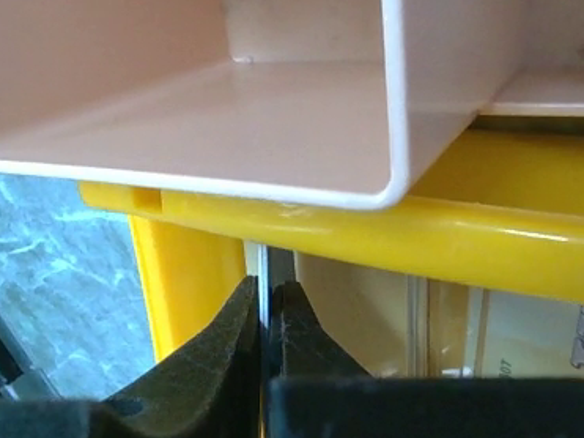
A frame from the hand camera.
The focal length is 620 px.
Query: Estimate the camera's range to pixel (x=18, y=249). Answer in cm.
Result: 27.1 centimeters
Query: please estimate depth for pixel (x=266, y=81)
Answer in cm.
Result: 14.9 centimeters
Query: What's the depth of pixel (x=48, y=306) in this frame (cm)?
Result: 27.8 centimeters
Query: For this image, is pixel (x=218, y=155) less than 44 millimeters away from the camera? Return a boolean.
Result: false
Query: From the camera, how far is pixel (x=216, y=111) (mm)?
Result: 125 millimeters
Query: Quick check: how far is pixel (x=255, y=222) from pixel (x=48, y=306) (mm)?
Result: 214 millimeters
